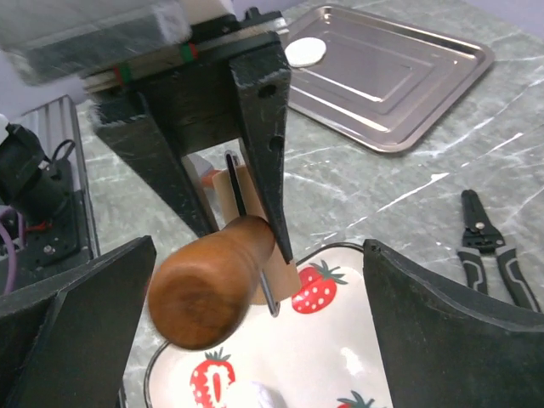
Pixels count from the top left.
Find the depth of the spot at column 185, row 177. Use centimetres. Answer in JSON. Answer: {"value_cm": 16.5}
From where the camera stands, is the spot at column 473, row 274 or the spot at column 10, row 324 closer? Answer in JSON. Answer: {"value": "spot at column 10, row 324"}
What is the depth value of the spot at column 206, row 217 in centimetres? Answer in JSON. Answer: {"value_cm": 18.3}
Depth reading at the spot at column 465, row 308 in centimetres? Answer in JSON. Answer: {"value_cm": 7.9}
